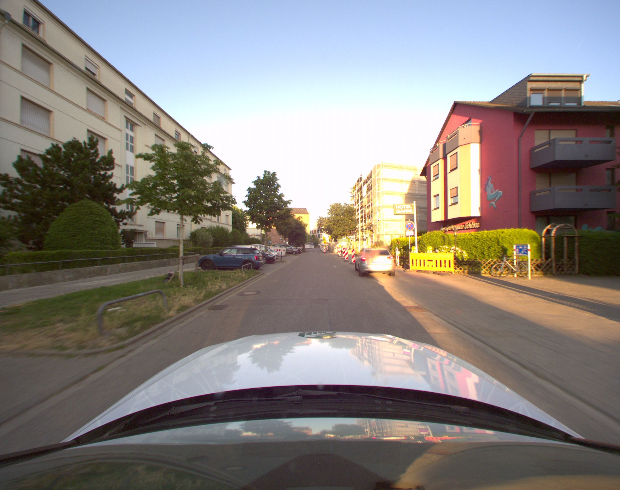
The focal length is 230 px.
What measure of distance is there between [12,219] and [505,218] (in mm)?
27414

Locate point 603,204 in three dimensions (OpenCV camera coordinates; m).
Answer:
(16.73, -2.25, 13.44)

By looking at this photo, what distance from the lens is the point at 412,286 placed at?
28.3ft

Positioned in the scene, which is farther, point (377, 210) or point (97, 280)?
point (377, 210)

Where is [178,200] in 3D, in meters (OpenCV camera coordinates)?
(-5.41, -1.69, 9.21)

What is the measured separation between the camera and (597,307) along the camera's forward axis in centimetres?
554

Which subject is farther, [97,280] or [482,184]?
[482,184]

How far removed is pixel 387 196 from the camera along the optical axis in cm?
3526

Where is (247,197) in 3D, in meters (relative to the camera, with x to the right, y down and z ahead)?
(-5.98, -4.02, 20.74)

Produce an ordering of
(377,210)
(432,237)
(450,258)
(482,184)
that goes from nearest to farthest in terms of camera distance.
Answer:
(450,258) < (432,237) < (482,184) < (377,210)

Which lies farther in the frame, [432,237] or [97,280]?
[432,237]

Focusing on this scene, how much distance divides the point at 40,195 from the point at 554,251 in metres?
26.3

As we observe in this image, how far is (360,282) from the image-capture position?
32.8ft

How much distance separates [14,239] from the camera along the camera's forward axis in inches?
378

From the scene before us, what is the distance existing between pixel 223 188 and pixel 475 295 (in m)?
8.99

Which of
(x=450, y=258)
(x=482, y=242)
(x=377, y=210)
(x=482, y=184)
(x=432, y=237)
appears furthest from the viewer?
(x=377, y=210)

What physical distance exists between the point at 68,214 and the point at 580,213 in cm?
2983

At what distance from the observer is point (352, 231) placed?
56.3 m

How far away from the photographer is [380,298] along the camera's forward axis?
6.74 meters

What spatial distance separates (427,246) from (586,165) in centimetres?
1093

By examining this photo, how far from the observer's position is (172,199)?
320 inches

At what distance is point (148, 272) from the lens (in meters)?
12.6

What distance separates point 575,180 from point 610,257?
7.57m
